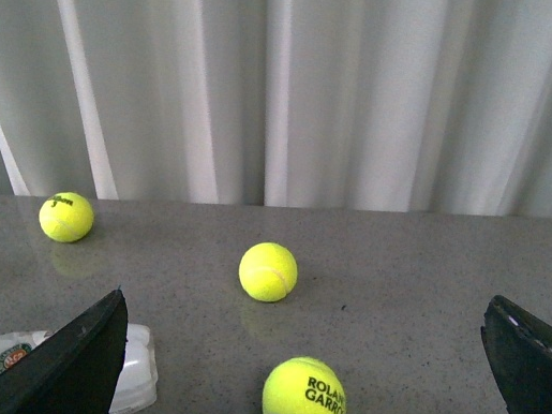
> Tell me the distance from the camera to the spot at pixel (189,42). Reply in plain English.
About 57.3 cm.
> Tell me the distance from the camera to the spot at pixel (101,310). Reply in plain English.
About 8.8 cm.
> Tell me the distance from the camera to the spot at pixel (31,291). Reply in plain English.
About 50.7 cm.
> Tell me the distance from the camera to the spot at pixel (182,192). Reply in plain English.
About 73.5 cm.
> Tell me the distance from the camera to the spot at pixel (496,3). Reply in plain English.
About 57.1 cm.
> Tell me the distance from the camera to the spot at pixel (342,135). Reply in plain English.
About 67.5 cm.
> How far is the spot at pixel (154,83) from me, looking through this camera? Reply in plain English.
That's 63.7 cm.
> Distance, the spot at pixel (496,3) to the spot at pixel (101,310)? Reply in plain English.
I get 65.3 cm.
